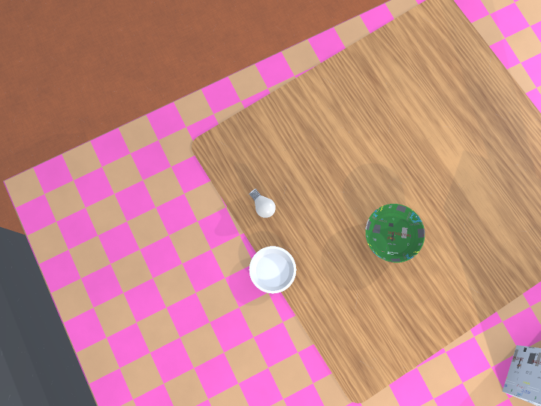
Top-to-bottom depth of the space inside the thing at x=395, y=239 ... 2.0cm
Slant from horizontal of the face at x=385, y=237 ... 0 deg
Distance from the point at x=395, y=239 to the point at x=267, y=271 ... 16.7cm
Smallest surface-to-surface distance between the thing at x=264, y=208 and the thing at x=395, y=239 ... 11.5cm
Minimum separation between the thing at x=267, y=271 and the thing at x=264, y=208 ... 3.6cm
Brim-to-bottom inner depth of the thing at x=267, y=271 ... 0.7cm
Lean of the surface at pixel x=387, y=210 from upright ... 29 deg
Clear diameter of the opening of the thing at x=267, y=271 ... 5.2cm
